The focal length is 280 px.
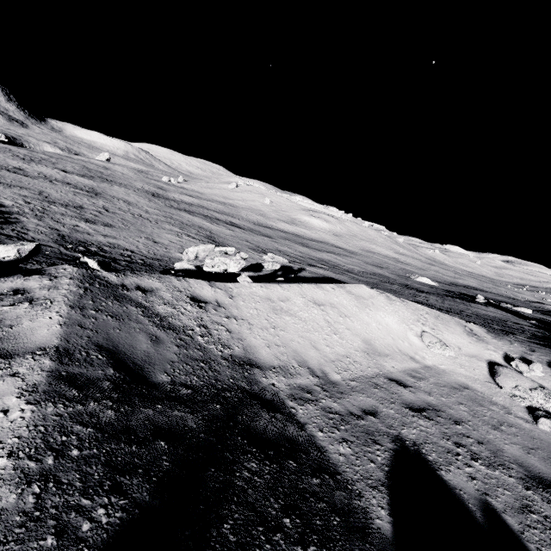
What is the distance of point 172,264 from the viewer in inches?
960

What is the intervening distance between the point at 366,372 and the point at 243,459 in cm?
472

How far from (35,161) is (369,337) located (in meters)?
86.3

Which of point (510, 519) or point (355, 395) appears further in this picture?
point (355, 395)

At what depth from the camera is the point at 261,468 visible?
3590mm

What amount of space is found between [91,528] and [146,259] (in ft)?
78.9

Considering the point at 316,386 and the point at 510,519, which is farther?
the point at 316,386

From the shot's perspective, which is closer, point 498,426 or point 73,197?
point 498,426

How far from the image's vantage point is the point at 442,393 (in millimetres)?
7270

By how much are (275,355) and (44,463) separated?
4642 mm

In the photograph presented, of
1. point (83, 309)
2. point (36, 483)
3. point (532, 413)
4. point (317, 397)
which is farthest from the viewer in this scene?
point (532, 413)

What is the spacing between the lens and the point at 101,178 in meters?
70.8

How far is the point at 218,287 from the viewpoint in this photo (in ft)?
27.0

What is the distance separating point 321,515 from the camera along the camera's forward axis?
3.31 metres

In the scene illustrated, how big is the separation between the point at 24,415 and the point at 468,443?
7.29 metres

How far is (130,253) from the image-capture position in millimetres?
24594

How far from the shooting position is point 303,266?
1628 inches

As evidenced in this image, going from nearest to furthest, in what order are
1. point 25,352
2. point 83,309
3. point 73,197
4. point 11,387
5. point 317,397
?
point 11,387 < point 25,352 < point 83,309 < point 317,397 < point 73,197

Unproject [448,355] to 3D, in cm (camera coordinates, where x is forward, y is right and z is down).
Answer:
(920, 576, 266)

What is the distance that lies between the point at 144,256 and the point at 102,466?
2432cm

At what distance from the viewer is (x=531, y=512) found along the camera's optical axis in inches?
168

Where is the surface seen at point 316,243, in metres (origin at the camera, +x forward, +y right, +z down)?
(75.94, 11.27, -8.90)

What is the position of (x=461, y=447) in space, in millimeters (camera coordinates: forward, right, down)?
(5371, 3617, 3349)
